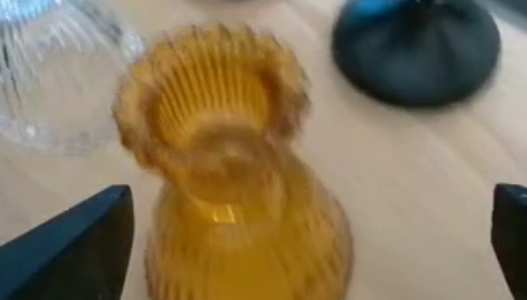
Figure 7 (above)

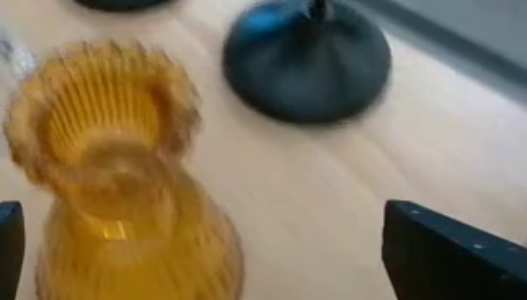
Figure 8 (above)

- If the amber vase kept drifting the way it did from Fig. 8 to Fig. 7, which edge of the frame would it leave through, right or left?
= right
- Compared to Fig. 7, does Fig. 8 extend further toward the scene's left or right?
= right
